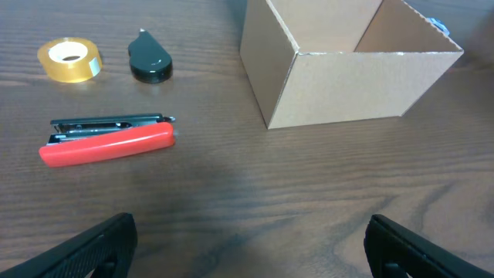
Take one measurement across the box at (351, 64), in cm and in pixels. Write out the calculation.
Physical size ≈ 22.6 cm
Edge pixels: (244, 64), (451, 64)
Apparent size = 451 - 244 = 207 px
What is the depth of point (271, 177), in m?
0.240
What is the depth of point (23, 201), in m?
0.189
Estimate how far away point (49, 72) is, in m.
0.258
